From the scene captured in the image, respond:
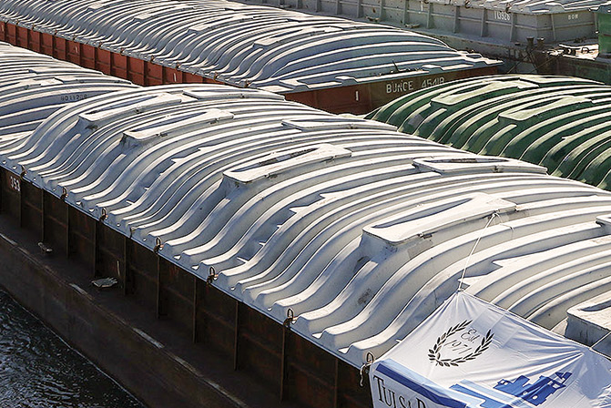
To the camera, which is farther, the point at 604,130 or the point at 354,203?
the point at 604,130

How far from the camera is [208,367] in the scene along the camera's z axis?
14.3 metres

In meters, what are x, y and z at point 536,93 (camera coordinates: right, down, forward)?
(3.89, -1.86, 20.15)

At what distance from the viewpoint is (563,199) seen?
13.4 metres

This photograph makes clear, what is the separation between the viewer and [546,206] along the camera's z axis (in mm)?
13071

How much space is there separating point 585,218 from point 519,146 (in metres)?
5.59

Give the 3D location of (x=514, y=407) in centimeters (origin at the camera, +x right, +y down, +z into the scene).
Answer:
(167, 162, 952)

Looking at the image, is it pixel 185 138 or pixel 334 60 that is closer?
pixel 185 138

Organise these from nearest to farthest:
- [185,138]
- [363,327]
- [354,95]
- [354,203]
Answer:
[363,327] < [354,203] < [185,138] < [354,95]

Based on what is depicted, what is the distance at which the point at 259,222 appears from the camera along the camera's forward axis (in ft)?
46.6

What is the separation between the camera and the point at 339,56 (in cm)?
2566

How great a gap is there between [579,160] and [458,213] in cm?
508

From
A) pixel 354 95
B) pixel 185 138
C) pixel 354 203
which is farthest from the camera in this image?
pixel 354 95

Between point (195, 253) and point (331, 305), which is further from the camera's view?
point (195, 253)

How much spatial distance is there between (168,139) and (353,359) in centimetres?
704

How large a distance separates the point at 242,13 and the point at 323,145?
15.5m

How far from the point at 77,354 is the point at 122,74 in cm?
1442

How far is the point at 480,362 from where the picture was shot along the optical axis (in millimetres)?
10216

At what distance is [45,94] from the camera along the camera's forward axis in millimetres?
24542

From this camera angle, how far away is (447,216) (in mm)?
12659

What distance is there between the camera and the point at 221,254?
14154mm

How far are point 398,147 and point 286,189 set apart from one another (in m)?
2.40

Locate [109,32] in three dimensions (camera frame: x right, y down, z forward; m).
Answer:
(-5.22, -4.59, 32.75)
